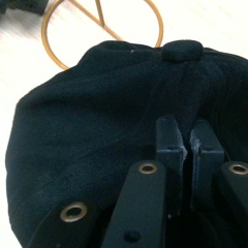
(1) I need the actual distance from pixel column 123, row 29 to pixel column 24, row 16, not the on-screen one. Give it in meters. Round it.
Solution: 0.14 m
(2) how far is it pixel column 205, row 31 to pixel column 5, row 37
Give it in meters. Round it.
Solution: 0.27 m
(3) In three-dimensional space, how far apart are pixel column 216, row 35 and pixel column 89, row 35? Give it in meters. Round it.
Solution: 0.18 m
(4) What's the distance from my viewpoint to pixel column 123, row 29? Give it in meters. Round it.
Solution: 0.31 m
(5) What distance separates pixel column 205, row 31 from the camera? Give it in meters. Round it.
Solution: 0.30 m
